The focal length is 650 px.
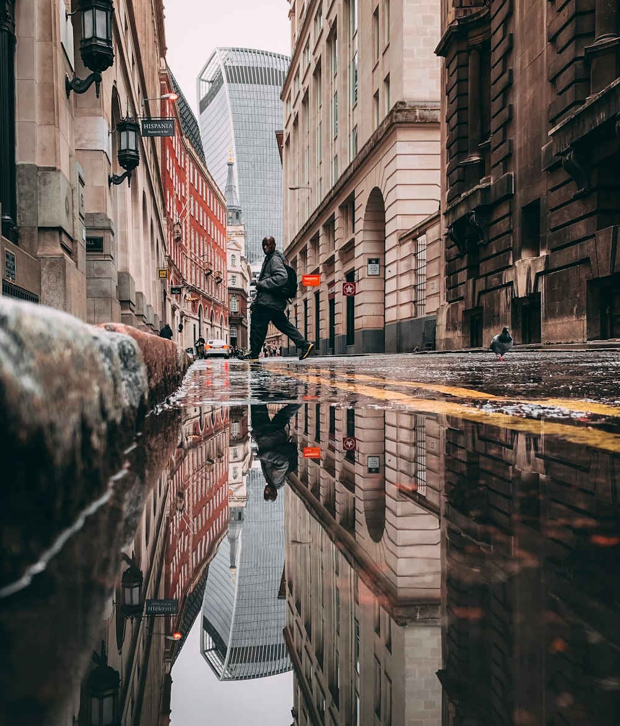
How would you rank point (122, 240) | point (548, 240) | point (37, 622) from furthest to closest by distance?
1. point (122, 240)
2. point (548, 240)
3. point (37, 622)

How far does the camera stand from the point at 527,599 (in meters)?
0.71

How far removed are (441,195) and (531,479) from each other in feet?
66.4

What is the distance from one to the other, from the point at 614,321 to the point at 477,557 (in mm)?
11734

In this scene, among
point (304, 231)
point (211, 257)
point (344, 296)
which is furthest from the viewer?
point (211, 257)

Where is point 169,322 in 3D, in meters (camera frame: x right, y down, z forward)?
(-8.35, -2.42, 38.50)

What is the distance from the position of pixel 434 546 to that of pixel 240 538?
0.36 m

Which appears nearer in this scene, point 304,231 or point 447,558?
point 447,558

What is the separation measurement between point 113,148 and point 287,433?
47.4ft

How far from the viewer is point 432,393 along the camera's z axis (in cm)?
404

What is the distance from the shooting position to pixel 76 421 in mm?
1200

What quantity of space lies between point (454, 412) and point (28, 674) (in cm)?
246

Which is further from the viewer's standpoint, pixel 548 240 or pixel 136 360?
pixel 548 240

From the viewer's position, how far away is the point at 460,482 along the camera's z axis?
4.71ft

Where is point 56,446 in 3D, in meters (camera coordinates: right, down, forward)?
(-0.40, 0.13, 1.03)

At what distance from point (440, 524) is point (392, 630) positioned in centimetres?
39

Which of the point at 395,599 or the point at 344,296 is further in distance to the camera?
the point at 344,296

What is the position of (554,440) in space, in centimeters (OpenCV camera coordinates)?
(73, 23, 193)

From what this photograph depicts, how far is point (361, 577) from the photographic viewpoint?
0.87 m

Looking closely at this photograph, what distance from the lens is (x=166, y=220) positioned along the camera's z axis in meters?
42.1

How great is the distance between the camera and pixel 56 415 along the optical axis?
105 centimetres

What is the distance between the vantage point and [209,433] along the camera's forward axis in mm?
2559

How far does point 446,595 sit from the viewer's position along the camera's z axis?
77 cm
